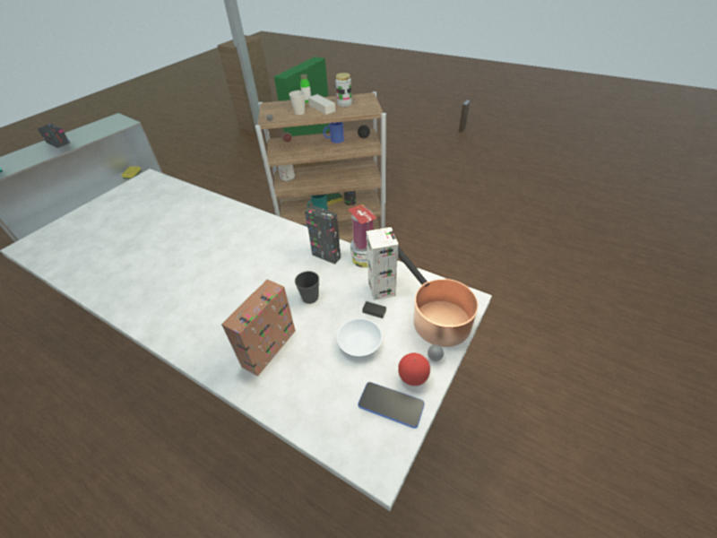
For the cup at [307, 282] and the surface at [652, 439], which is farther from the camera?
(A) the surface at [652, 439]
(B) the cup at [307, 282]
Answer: A
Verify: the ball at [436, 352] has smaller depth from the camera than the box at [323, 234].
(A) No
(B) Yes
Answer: B
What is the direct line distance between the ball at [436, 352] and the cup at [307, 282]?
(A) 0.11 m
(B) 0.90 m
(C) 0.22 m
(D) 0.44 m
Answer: D
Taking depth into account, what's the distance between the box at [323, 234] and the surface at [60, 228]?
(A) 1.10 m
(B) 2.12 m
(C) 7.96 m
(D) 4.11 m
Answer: A
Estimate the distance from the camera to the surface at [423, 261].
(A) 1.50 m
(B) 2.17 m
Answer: B
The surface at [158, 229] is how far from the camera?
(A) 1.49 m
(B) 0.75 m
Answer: A
